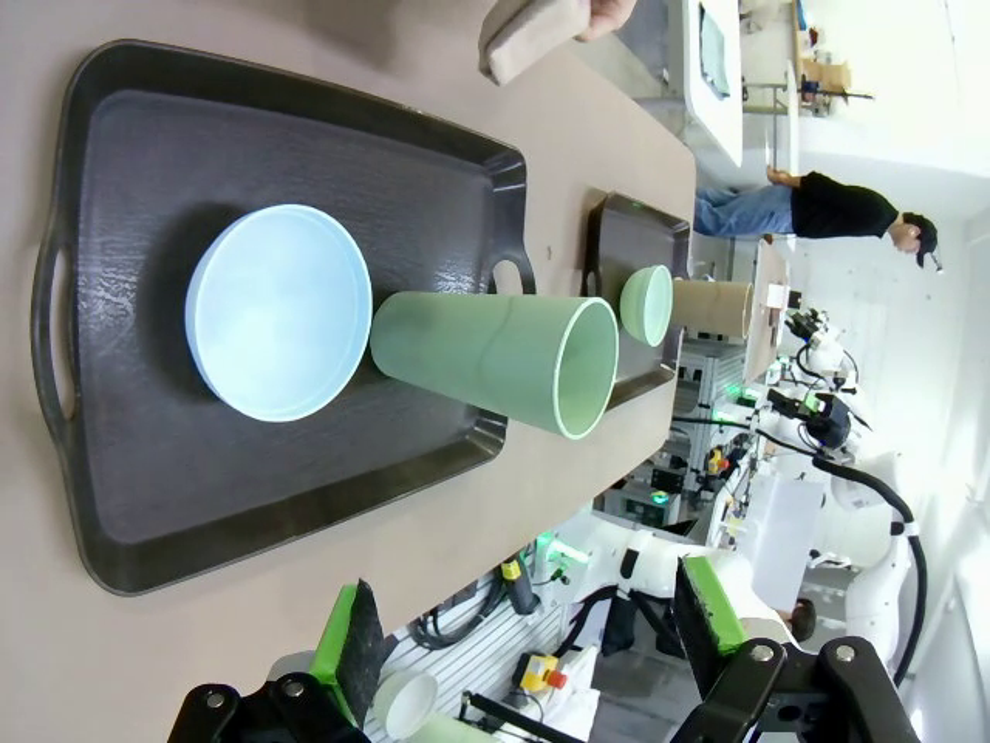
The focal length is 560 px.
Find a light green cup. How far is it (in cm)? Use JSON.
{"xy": [531, 359], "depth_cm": 31.5}
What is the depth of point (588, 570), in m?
0.997
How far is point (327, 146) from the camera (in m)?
0.356
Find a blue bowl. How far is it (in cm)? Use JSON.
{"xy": [280, 290], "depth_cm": 31.0}
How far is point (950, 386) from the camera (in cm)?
282.2
